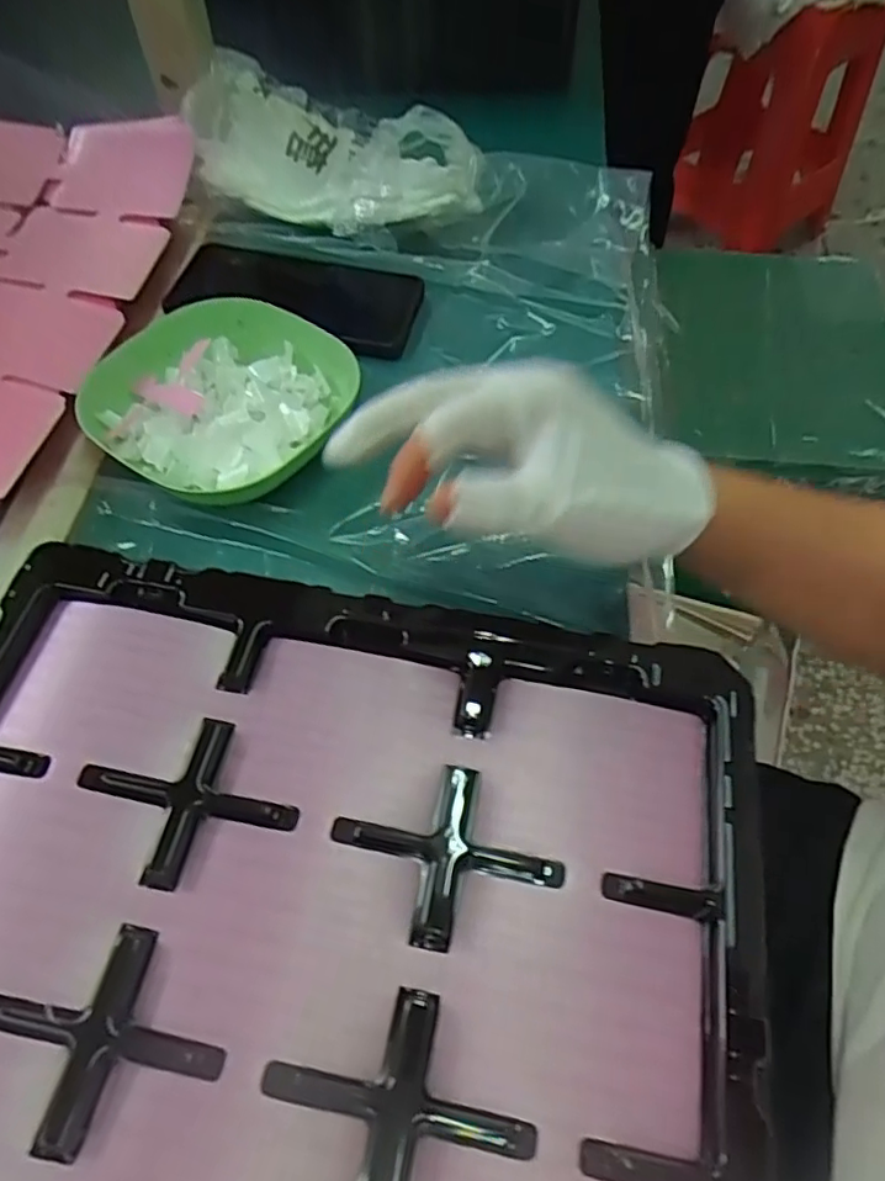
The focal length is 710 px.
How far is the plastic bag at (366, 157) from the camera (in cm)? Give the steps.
Edge pixels: (181, 103), (515, 200)
Physical span: about 25.3 cm
Span in the image = sqrt((515 - 181)^2 + (200 - 103)^2) = 348 px
Depth = focal length * physical span / span in the image = 710 * 25.3 / 348 = 51.6 cm
